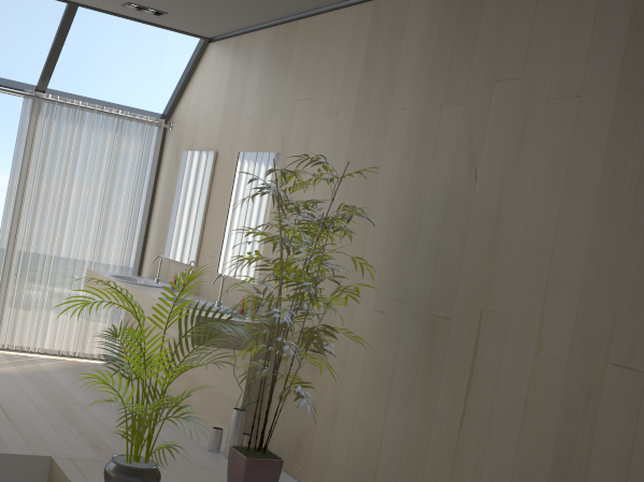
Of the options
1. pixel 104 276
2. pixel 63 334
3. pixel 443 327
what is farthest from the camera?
pixel 63 334

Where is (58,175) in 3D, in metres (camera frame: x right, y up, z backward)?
(-2.12, 0.53, -7.51)

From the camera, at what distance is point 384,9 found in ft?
17.3

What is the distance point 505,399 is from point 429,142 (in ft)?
4.50

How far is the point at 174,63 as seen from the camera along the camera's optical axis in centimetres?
1777

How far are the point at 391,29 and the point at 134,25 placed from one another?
13.3 meters

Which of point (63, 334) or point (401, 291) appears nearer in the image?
point (401, 291)

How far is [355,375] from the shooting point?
16.3 ft

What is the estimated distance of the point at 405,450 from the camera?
450 centimetres

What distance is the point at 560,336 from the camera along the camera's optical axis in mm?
3781

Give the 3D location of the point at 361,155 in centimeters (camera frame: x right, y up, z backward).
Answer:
(21, 47, -524)

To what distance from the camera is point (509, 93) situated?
14.0ft

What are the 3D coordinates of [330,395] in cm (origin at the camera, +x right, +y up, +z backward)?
(4, -83, -514)

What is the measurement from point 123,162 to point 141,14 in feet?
4.44

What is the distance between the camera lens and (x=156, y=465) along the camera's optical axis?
424 cm

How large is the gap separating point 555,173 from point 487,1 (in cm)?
102

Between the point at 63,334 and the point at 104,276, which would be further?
the point at 63,334

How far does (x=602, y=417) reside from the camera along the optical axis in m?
3.55

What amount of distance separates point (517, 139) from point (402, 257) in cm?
90

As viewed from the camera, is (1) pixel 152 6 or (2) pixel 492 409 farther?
(1) pixel 152 6

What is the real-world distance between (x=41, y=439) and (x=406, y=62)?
2.81 meters

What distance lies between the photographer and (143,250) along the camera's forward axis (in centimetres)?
803

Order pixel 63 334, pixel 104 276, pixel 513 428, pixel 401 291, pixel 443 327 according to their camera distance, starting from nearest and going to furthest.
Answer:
pixel 513 428
pixel 443 327
pixel 401 291
pixel 104 276
pixel 63 334
